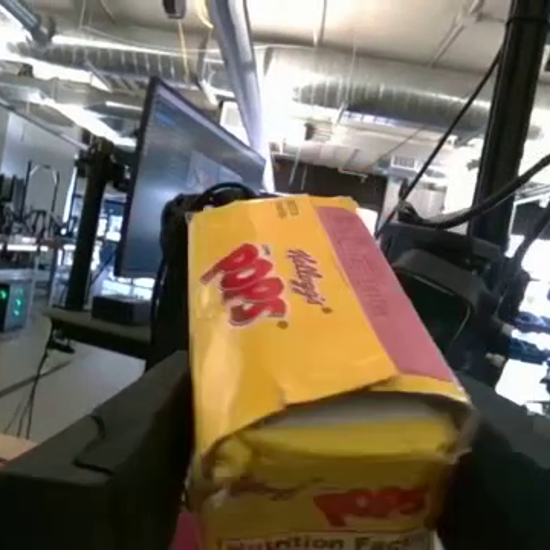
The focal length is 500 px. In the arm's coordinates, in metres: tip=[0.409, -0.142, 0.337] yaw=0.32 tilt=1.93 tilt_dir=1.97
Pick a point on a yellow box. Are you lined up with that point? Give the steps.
Yellow box: at (336, 419)
Where the gripper would land if lowered straight down: (289, 366)
Offset right in the picture ≈ 0.004 m
Offset up in the picture ≈ -0.038 m
Picture right, in the arm's axes = (cos(yaw), sin(yaw)) = (cos(0.32), sin(0.32)) = (0.949, 0.315)
Picture up, in the arm's axes = (-sin(yaw), cos(yaw)) = (-0.315, 0.949)
Move = offset right * picture right + offset up * picture up = 0.004 * (0.949, 0.315) + (-0.038) * (-0.315, 0.949) = (0.016, -0.035) m
New position = tip + move = (0.409, -0.142) + (0.016, -0.035) = (0.425, -0.177) m
Length of the move = sqrt(0.016^2 + (-0.035)^2) = 0.038 m
Lined up (within 0.02 m)? 0.038 >= 0.02, so no
